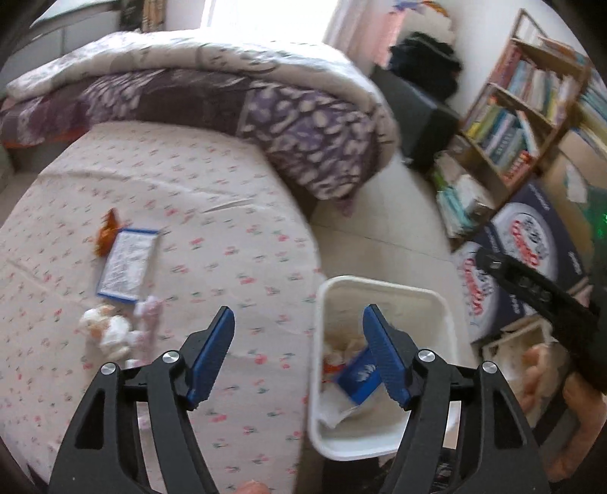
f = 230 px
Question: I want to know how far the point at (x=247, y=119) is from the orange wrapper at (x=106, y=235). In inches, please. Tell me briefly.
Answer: Best guess: 13.4 inches.

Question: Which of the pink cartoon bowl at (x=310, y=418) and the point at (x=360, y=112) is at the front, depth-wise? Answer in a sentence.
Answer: No pink cartoon bowl in view, so I can't say.

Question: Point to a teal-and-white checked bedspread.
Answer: I can't see the teal-and-white checked bedspread here.

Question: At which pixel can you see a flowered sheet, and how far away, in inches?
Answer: (x=181, y=212), 11.0 inches

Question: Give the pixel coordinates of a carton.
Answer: (x=359, y=374)

